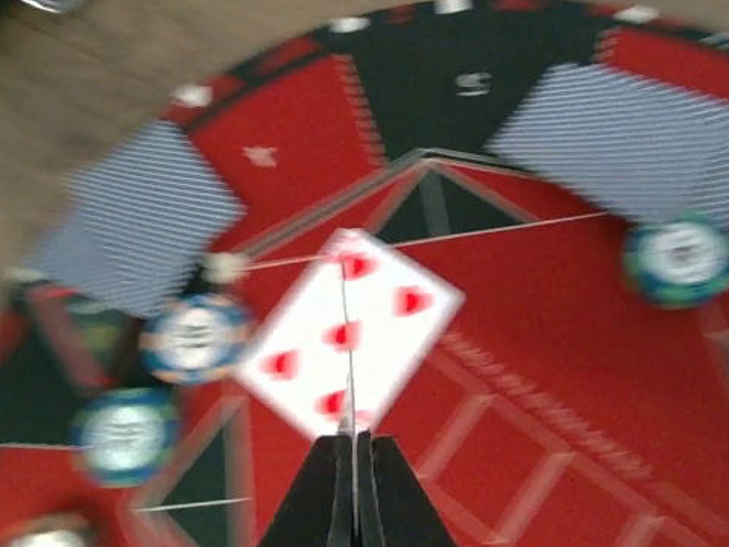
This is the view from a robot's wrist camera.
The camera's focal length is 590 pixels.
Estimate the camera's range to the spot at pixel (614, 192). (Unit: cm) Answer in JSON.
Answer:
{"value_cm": 25.8}
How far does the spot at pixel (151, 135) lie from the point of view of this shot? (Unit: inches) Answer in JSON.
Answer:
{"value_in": 12.5}
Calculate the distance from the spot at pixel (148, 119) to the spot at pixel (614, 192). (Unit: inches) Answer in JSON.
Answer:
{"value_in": 9.6}
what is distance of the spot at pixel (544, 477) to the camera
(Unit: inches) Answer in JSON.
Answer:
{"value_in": 9.3}
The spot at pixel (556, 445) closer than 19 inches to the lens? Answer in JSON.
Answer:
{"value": true}
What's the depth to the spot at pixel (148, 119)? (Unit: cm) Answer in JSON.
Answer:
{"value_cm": 32.5}
